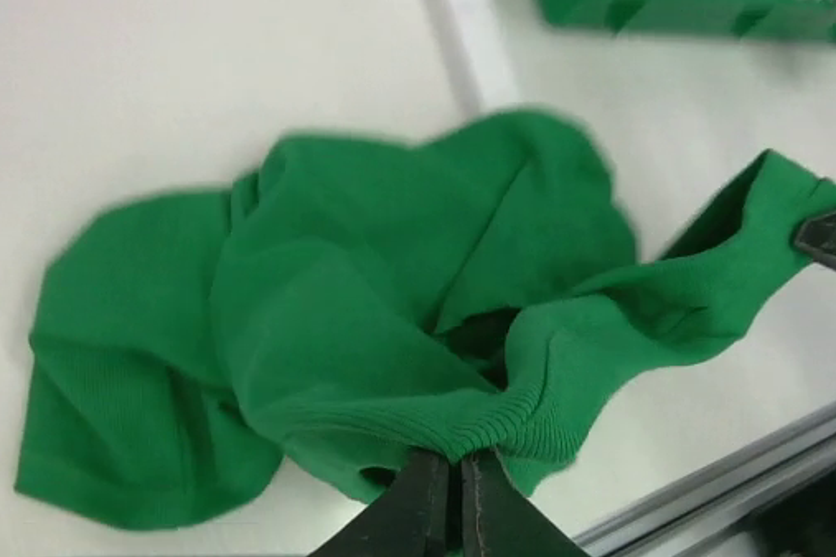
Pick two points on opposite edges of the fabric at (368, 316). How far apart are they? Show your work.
Actual size ≈ 31.1 cm
Opposite edges: (33, 349), (790, 276)
Size in the image = √((790 - 33)² + (349 - 276)²) = 761 px
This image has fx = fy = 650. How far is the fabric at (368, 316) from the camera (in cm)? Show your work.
Distance = focal length × actual size / size in the image = 650 × 31.1 / 761 = 26.6 cm
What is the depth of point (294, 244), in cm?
28.4
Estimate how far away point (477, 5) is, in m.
0.387
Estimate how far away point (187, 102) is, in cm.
32.1
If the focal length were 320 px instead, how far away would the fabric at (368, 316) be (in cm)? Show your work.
Distance = focal length × actual size / size in the image = 320 × 31.1 / 761 = 13.1 cm
